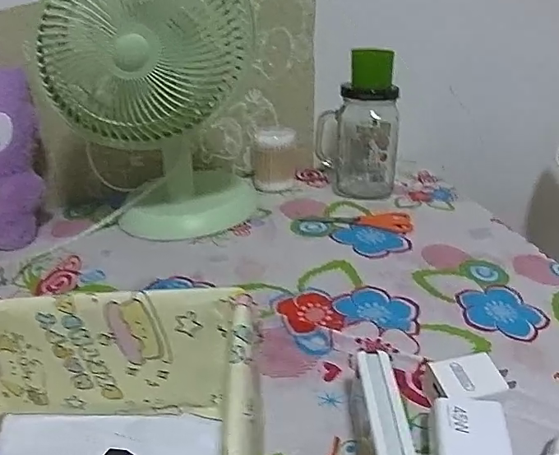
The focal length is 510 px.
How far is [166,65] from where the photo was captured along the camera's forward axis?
1.423ft

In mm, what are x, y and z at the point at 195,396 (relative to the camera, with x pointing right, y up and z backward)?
(-53, -101, -295)

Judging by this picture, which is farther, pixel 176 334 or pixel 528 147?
pixel 528 147

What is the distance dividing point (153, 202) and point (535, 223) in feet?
2.424

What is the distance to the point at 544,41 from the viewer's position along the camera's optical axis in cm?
76.0

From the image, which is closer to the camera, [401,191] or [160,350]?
[160,350]

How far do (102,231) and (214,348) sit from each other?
35.7 centimetres

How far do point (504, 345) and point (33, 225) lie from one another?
0.538 metres

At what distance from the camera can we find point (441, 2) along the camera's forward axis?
69.5cm

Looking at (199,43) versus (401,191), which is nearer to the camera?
(199,43)

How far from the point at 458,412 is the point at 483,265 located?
0.242 m

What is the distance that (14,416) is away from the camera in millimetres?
296

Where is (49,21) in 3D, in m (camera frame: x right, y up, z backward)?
(-0.217, 0.201, -0.416)

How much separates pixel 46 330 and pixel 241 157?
483 mm

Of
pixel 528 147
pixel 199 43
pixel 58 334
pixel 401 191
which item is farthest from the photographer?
pixel 528 147

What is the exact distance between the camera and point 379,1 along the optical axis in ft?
2.217

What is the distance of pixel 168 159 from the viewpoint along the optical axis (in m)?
0.579

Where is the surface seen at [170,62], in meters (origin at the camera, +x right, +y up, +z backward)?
(-0.099, 0.150, -0.435)

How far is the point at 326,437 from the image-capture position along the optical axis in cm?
29.3

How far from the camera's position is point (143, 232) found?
0.561 metres

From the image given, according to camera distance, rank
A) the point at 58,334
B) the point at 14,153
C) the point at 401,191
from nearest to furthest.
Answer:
the point at 58,334 → the point at 14,153 → the point at 401,191

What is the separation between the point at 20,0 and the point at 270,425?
0.593 m

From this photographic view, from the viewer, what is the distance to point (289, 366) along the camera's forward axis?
0.356m
